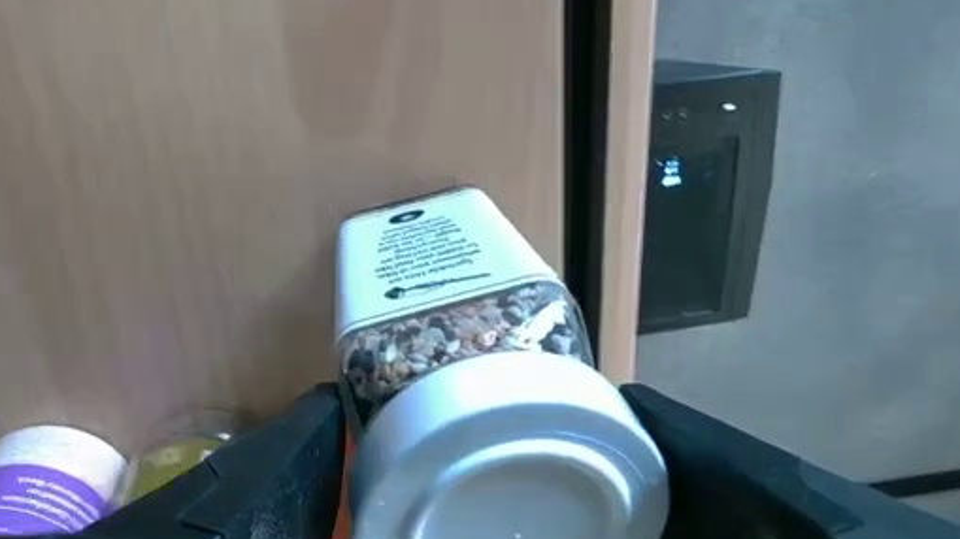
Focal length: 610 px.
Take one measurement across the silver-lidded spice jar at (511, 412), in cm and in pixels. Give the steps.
Physical size ≈ 4.4 cm
Opposite edges: (348, 424), (626, 405)
Size in pixels = √((626 − 348)² + (424 − 405)²) = 279 px
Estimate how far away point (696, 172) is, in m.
0.529
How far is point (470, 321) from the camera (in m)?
0.099
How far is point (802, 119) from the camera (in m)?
1.057
